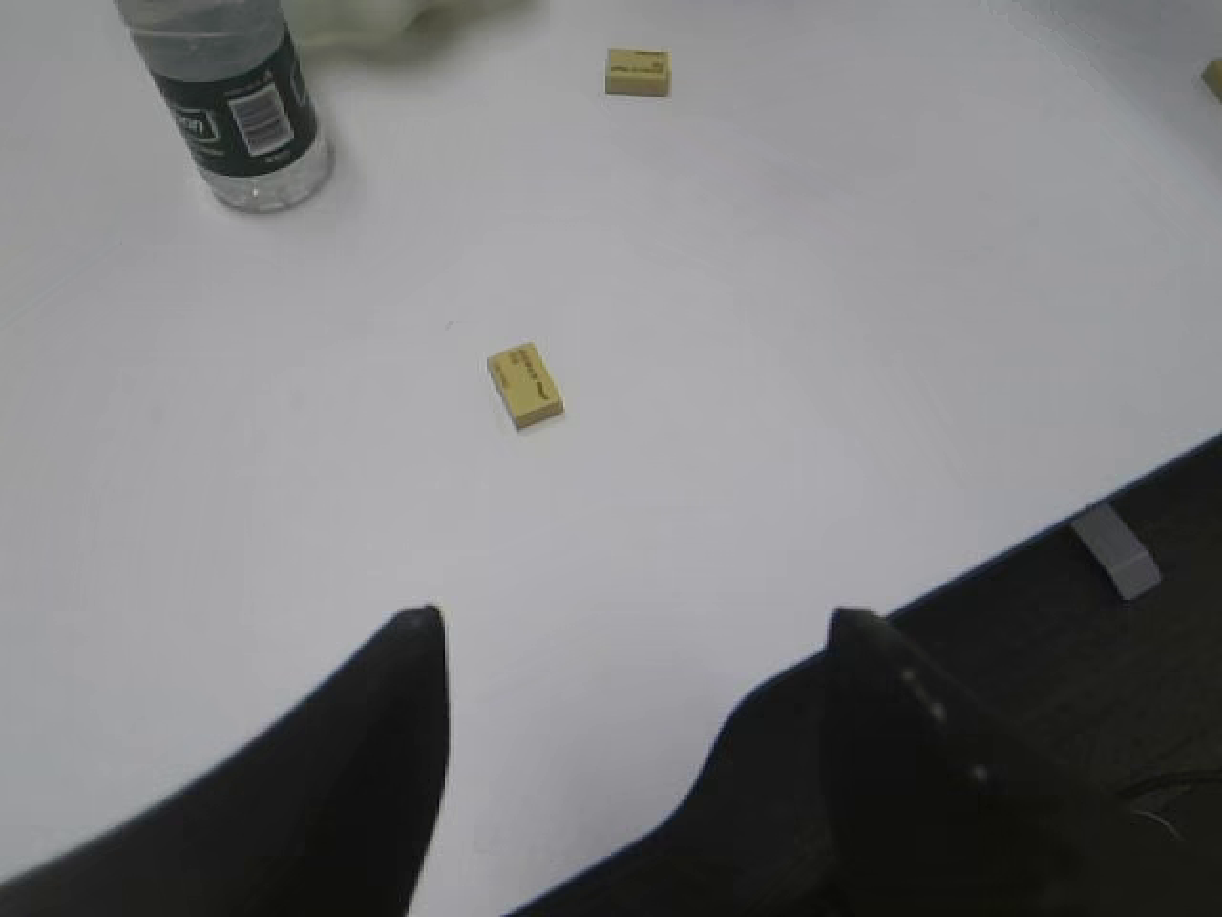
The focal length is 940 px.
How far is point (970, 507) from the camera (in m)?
0.373
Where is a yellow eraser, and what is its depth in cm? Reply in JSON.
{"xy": [520, 373], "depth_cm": 38.6}
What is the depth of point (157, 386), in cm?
39.3
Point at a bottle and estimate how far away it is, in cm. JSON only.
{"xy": [218, 56], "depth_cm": 37.1}
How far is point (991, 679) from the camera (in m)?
1.141
